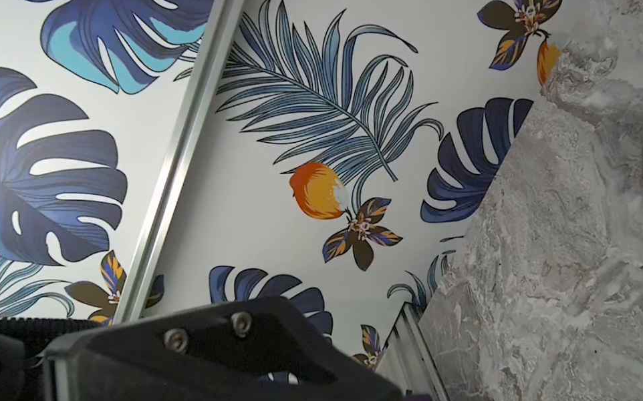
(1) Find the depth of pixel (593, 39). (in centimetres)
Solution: 48.1 centimetres
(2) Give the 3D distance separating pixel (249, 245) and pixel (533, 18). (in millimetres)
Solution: 493 millimetres
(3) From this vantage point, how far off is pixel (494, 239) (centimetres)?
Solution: 54.0 centimetres
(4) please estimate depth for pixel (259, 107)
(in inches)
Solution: 23.7 inches
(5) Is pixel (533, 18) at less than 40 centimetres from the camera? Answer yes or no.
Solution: No
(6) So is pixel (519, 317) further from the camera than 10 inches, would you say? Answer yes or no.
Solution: Yes
